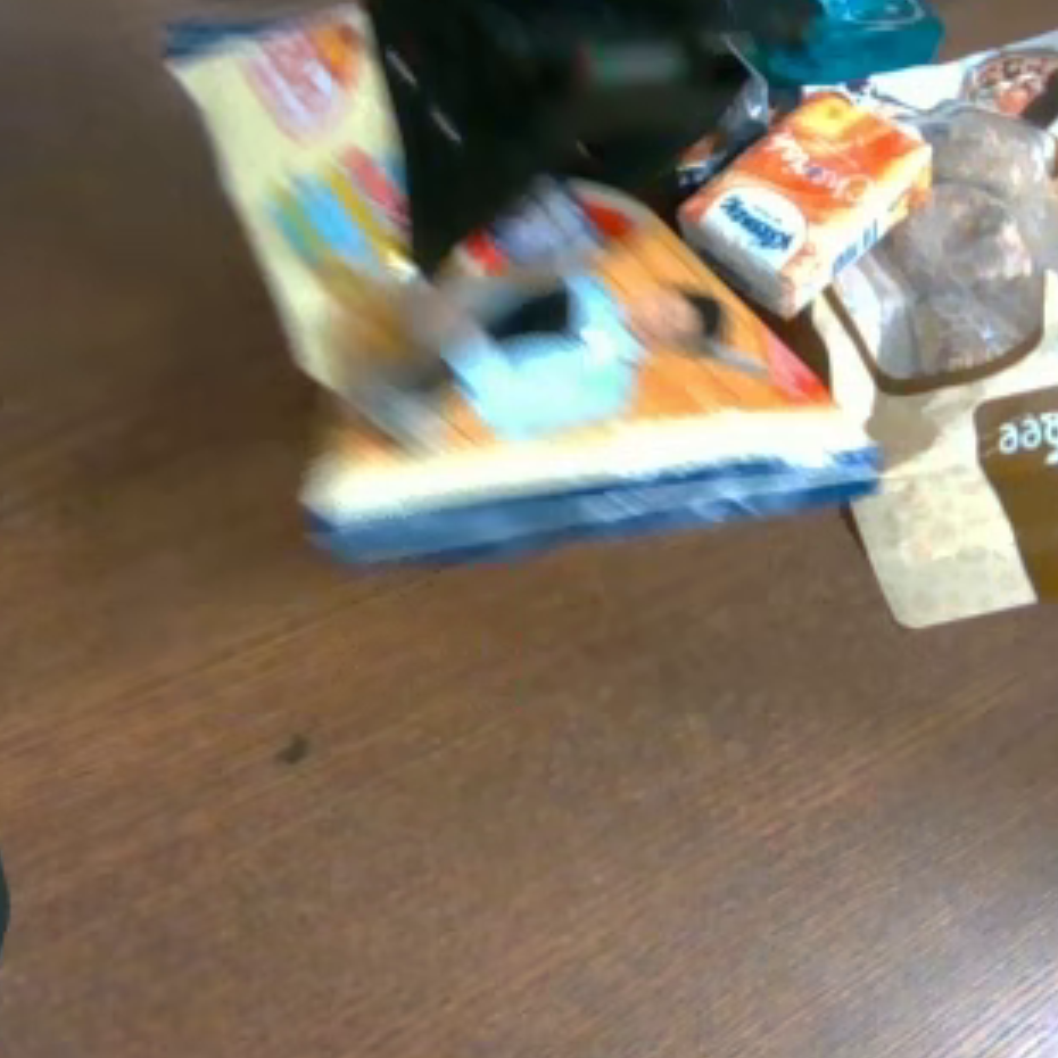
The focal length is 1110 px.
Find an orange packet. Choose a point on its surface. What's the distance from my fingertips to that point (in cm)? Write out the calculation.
Where the fingertips would meet: pixel (539, 848), depth ≈ 9.5 cm
Orange packet: pixel (827, 182), depth ≈ 37.5 cm
Forward = object depth - fingertip depth = 37.5 - 9.5 = 28.0 cm
Right of the fingertips ≈ 9.5 cm
Down from the fingertips ≈ -12.6 cm
Total distance = √(forward² + right² + down²) = √(28.0² + 9.5² + (-12.6)²) = 32.1 cm
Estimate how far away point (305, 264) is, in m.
0.290
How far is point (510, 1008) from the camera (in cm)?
25.7
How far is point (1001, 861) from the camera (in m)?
0.302
